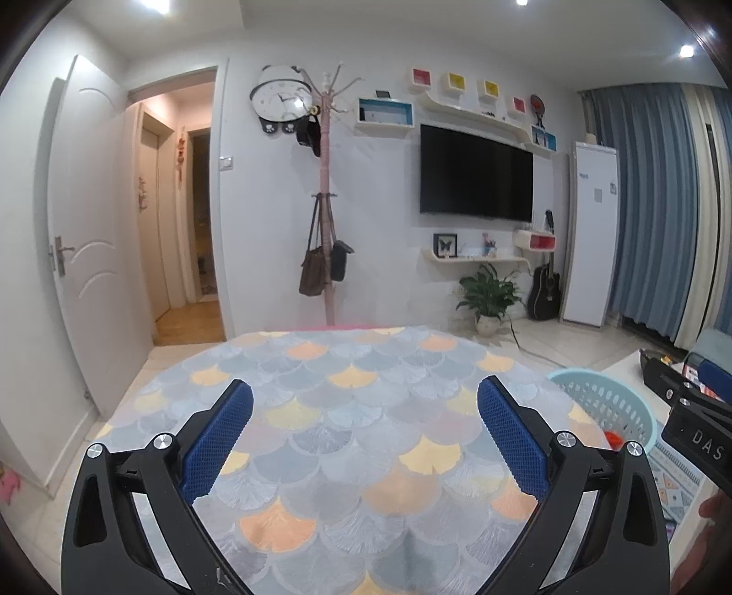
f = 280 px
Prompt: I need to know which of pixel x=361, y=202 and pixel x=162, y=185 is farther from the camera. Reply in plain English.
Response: Pixel x=162, y=185 is further.

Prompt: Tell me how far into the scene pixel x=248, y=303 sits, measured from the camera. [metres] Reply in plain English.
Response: About 1.70 m.

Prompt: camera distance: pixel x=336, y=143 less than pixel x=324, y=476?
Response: no

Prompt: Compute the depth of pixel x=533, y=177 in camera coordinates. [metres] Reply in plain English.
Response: Around 1.93 m.

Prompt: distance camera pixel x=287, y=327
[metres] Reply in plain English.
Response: Somewhere near 1.81 m.

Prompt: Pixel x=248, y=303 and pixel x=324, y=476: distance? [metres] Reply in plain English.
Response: It's about 1.67 m.

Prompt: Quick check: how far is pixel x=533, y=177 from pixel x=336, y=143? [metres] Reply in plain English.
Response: Close to 1.66 m.

